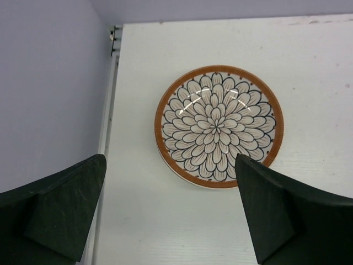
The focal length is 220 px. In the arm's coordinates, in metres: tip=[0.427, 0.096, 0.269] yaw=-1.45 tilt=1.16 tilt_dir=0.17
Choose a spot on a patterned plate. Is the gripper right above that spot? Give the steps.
Patterned plate: at (219, 125)
Where the gripper would land: (191, 179)
Error right in the image ≈ 0.050 m
Error up in the image ≈ 0.090 m
Image right, in the arm's axes = (cos(yaw), sin(yaw)) = (cos(-1.45), sin(-1.45)) = (0.121, -0.993)
Image up, in the arm's axes = (-sin(yaw), cos(yaw)) = (0.993, 0.121)
Move = error right × image right + error up × image up = 0.050 × (0.121, -0.993) + 0.090 × (0.993, 0.121) = (0.095, -0.039) m
Target = tip + move = (0.427, 0.096) + (0.095, -0.039) = (0.522, 0.057) m
Length of the move = √(0.095² + (-0.039)²) = 0.103 m
Lined up (within 0.02 m)? 0.103 ≥ 0.02, so no
